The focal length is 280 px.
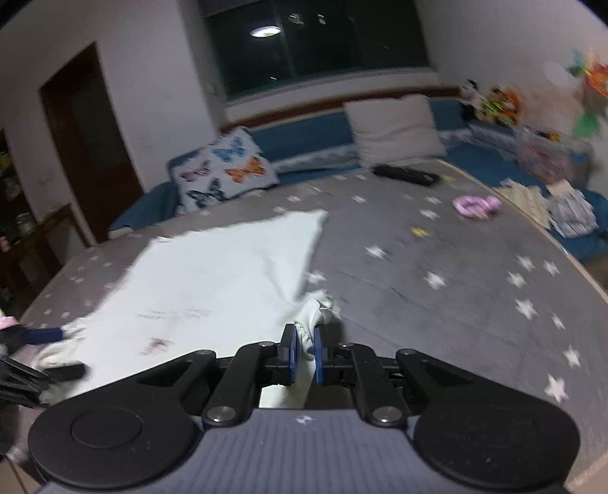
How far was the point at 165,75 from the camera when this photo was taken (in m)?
1.601

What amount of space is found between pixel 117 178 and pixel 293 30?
2143 mm

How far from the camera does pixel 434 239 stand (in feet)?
1.156

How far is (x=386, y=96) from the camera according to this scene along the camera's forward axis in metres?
2.052

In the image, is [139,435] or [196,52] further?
[196,52]

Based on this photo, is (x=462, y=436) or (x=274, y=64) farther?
(x=274, y=64)

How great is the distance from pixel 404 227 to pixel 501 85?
1.836m

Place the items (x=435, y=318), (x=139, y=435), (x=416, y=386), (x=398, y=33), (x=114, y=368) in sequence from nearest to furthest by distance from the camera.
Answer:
1. (x=139, y=435)
2. (x=416, y=386)
3. (x=435, y=318)
4. (x=114, y=368)
5. (x=398, y=33)

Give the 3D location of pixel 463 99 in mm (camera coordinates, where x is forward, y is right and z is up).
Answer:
(1661, 1242, 1269)

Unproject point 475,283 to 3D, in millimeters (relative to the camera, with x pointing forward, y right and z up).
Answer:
(269, 188, -22)

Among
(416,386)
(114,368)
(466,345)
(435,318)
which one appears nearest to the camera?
(416,386)

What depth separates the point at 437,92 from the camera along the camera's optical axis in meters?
1.907

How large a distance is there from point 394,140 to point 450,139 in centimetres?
48.9

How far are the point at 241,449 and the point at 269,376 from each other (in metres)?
0.053

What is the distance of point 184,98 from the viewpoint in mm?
1730

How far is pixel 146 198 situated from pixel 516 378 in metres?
2.022

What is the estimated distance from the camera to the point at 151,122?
5.902 ft

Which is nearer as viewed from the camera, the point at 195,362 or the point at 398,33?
the point at 195,362

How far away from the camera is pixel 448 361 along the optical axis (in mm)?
207

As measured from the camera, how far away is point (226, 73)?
220.9cm

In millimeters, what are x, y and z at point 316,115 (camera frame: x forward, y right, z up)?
(1789, 91, 1034)

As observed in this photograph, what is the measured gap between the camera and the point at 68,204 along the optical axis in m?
2.084

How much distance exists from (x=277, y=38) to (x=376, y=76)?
0.997 metres
